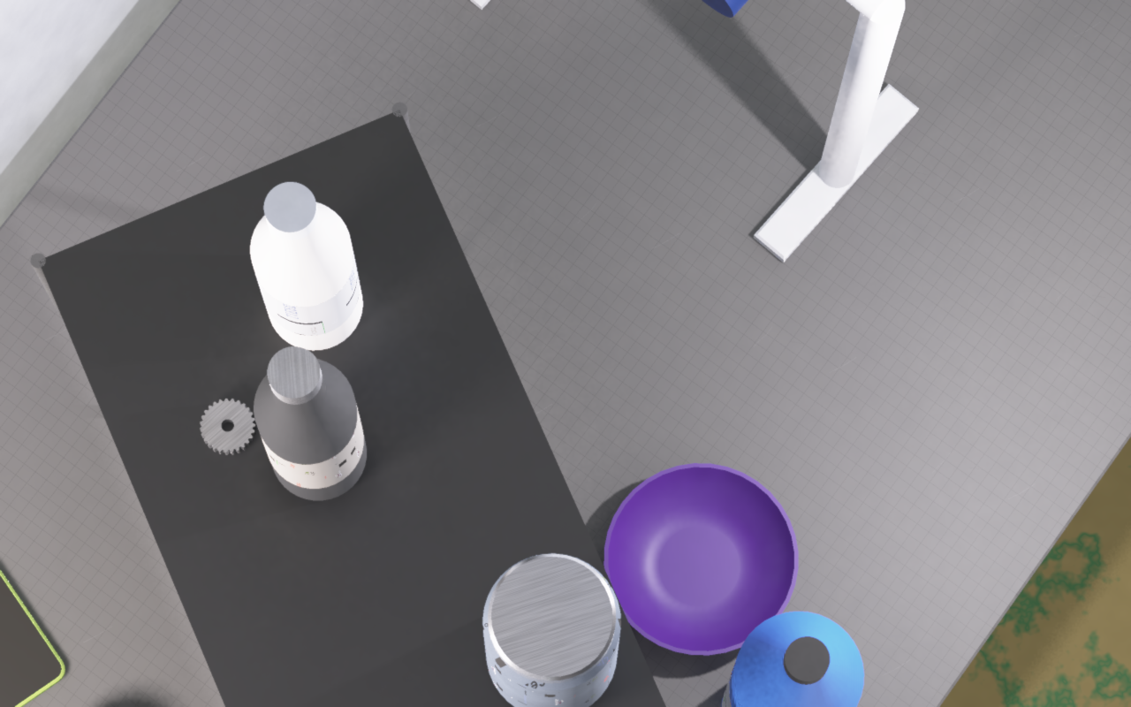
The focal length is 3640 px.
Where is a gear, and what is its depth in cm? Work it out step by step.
Position in the image: (228, 415)
Opposite edges: (227, 400), (227, 453)
Size in the image = 453 − 400 = 53 px
Actual size ≈ 3.3 cm
Depth = focal length × actual size ÷ size in the image = 3640 × 3.3 ÷ 53 = 226.6 cm
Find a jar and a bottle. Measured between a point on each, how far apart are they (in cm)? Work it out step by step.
Jar: at (551, 633), depth ≈ 210.4 cm
Bottle: at (306, 269), depth ≈ 213.7 cm
Gap across the image ≈ 25.5 cm
Depth gap = 213.7 − 210.4 = 3.3 cm
Straight-line distance = √(gap across the image² + depth gap²) = √(25.5² + 3.3²) = 25.7 cm
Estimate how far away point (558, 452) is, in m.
2.749
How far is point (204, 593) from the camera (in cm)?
226.1
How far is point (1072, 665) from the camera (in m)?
3.538
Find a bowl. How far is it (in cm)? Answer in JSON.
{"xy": [701, 558], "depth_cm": 272.7}
